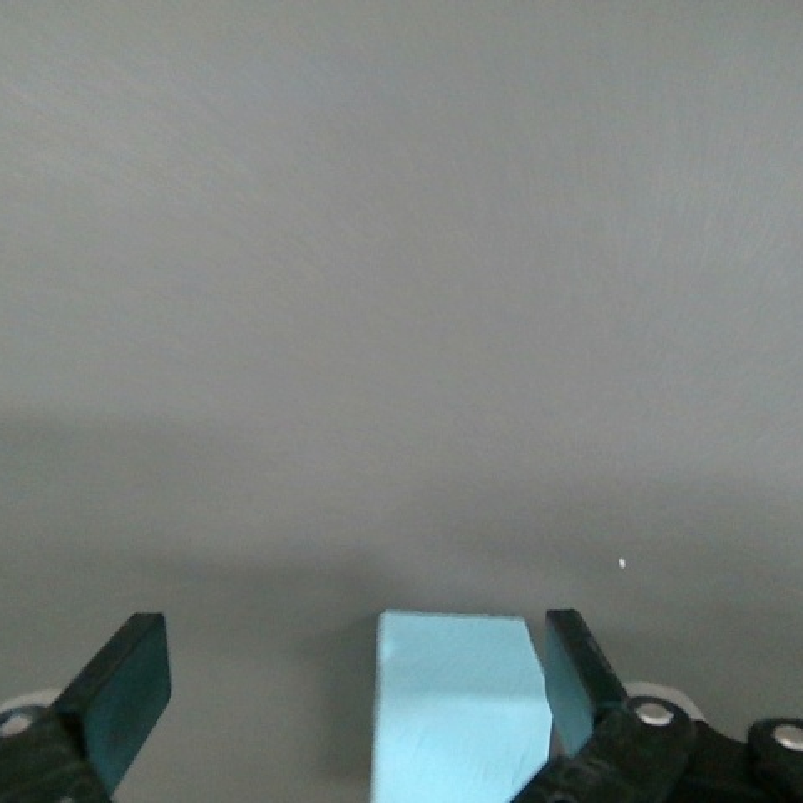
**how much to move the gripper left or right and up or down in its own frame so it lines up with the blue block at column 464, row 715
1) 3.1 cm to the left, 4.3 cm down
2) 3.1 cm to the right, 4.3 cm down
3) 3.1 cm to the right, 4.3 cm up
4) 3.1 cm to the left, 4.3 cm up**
2) 3.1 cm to the right, 4.3 cm down

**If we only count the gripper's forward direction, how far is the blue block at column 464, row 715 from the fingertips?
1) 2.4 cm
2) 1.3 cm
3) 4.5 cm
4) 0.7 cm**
3) 4.5 cm

